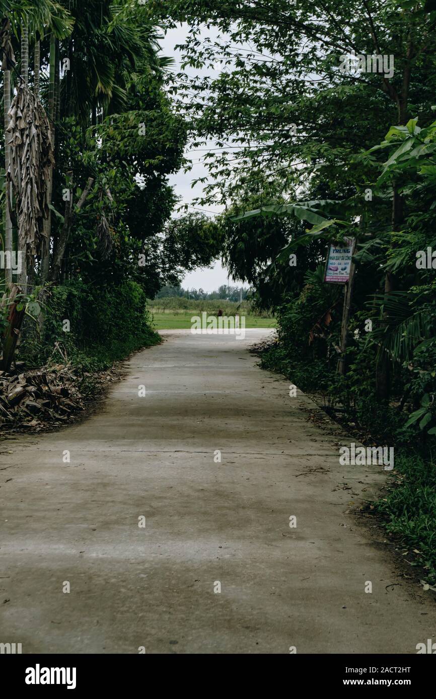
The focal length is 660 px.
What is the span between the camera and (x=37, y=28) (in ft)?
37.2

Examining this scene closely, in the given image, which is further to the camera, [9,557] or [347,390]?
[347,390]

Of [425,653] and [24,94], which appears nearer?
[425,653]

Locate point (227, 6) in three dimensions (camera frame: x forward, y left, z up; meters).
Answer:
(10.02, -0.15, 5.23)

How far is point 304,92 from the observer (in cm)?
1031

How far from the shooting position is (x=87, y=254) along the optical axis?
50.8ft

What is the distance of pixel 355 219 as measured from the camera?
1228cm

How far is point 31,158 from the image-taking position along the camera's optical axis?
1166 centimetres

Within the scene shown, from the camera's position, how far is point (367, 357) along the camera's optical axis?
31.2 feet

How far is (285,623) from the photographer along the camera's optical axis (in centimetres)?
355

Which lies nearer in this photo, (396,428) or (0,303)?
(396,428)

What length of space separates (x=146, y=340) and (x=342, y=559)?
18.9m

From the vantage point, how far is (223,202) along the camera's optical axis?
1069 centimetres

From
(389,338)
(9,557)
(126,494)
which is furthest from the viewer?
(389,338)

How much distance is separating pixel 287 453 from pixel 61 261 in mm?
9182

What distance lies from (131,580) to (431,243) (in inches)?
152

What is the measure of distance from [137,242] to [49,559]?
14.1m

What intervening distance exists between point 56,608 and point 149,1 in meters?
9.35

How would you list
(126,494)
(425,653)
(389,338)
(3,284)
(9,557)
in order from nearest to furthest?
(425,653), (9,557), (126,494), (389,338), (3,284)

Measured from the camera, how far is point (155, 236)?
29.4m

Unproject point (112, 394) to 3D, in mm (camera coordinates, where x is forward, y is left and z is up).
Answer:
(11742, 1884, -796)

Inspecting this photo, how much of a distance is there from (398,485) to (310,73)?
274 inches

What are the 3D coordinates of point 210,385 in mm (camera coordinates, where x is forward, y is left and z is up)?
(12836, 152, -713)
